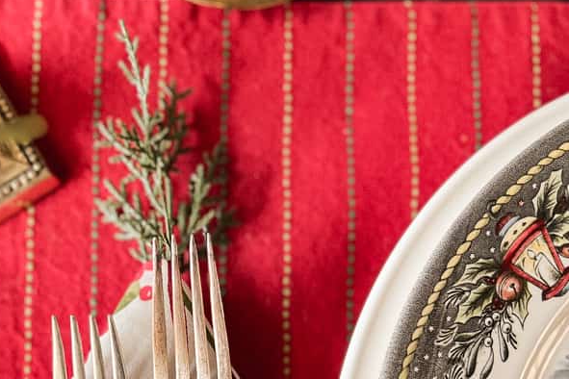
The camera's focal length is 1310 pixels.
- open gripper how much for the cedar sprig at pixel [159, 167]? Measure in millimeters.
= 42
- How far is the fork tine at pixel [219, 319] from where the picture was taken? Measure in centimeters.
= 42
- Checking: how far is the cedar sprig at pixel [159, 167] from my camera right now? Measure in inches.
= 18
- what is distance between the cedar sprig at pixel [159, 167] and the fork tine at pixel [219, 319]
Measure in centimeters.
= 6
